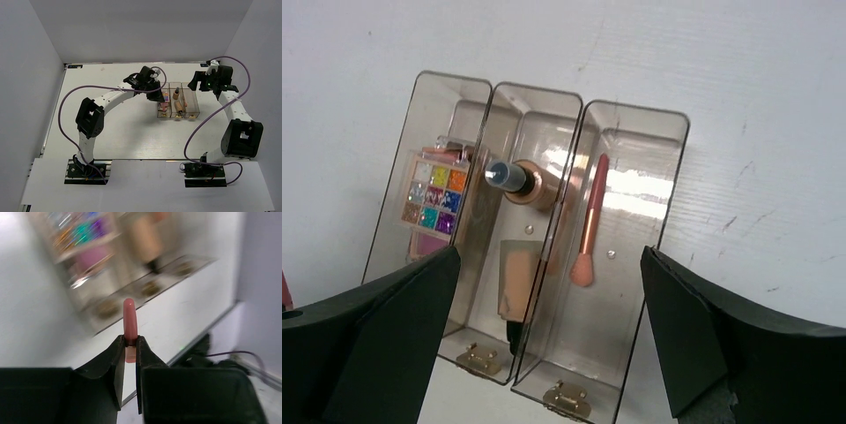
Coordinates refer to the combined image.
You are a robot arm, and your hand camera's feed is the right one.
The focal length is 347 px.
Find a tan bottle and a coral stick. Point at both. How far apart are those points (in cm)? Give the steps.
Tan bottle: pixel (520, 182), depth: about 25.2 cm
Coral stick: pixel (592, 225), depth: about 30.5 cm
Offset across the image: about 6.5 cm
Depth offset = 30.5 - 25.2 = 5.3 cm
Distance = sqrt(offset across the image^2 + depth offset^2) = sqrt(6.5^2 + 5.3^2) = 8.4 cm
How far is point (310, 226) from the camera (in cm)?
40.4
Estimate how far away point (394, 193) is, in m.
0.306
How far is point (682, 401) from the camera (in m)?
0.100
